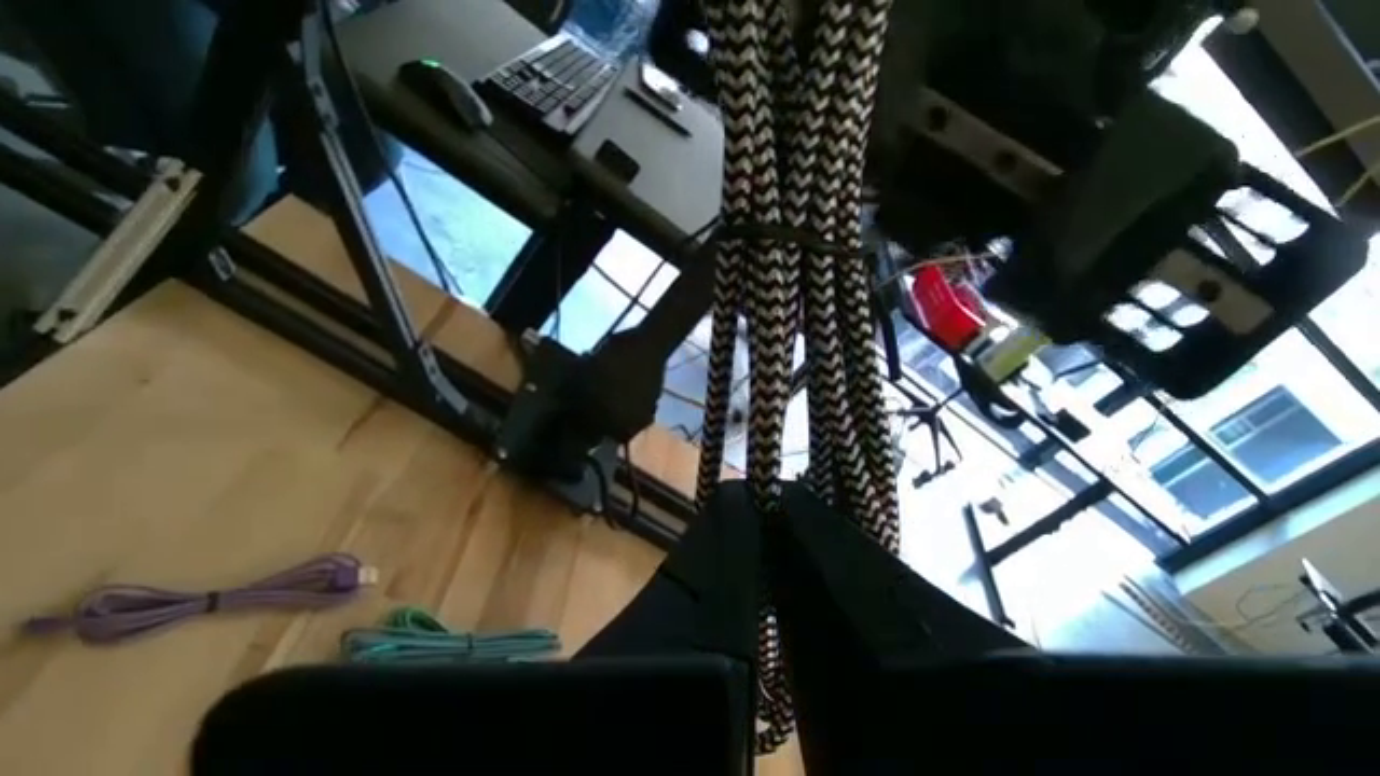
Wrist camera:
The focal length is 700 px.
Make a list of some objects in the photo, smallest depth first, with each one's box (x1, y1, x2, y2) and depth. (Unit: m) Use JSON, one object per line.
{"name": "purple cable", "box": [22, 554, 375, 645], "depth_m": 0.398}
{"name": "green cable", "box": [341, 606, 561, 664], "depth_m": 0.494}
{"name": "black computer mouse", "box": [399, 58, 494, 131], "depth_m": 0.894}
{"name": "computer keyboard", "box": [477, 34, 619, 138], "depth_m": 1.127}

